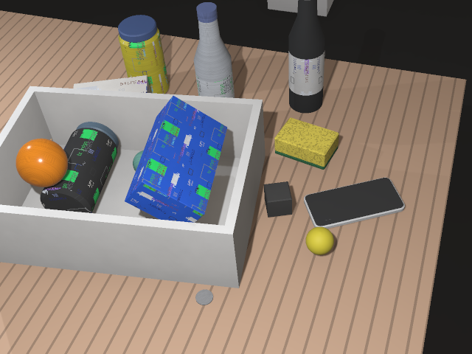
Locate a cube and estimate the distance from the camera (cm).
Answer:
[278,199], 91.0 cm

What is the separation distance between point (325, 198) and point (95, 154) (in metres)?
0.359

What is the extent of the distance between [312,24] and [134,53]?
30.9cm

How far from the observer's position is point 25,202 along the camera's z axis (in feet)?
3.239

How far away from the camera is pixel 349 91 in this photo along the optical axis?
1.125 meters

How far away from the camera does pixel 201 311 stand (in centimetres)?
83.2

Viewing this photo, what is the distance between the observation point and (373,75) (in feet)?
3.782

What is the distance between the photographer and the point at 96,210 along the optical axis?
38.00 inches

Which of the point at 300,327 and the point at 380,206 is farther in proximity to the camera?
the point at 380,206

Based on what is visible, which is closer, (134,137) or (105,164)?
(105,164)

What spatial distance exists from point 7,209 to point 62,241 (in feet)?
0.274

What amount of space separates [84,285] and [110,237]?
10.6cm

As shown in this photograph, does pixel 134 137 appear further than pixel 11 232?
Yes

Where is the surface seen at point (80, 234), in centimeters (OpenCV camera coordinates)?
(-20.7, 7.6, 82.3)

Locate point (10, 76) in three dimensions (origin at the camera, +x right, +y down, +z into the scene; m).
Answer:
(-0.446, -0.199, 1.228)

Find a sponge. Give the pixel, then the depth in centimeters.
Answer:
(306, 143), 99.0 centimeters

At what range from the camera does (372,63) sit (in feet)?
7.818

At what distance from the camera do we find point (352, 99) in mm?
1111

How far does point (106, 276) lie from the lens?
881 millimetres
